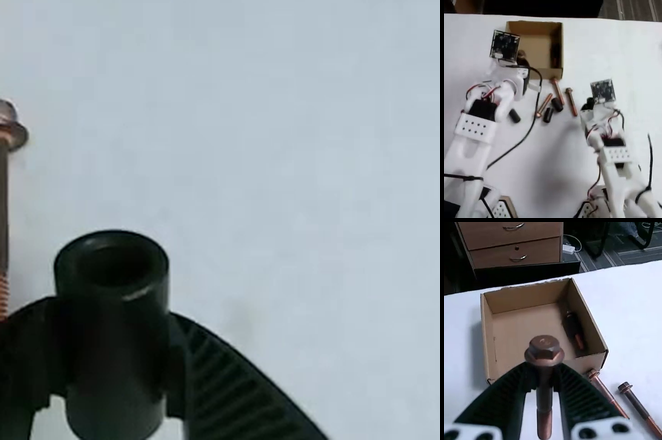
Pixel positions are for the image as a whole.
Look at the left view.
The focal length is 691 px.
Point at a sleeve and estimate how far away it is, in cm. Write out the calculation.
Pixel: (117, 348)
Edge pixels: (55, 337), (174, 343)
Size in the image = √((174 - 55)² + (343 - 337)²) = 119 px
Real size ≈ 2.2 cm
Depth = focal length × real size / size in the image = 691 × 2.2 / 119 = 12.8 cm
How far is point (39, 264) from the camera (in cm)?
18.7
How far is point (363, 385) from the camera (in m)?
0.182
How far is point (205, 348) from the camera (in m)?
0.120
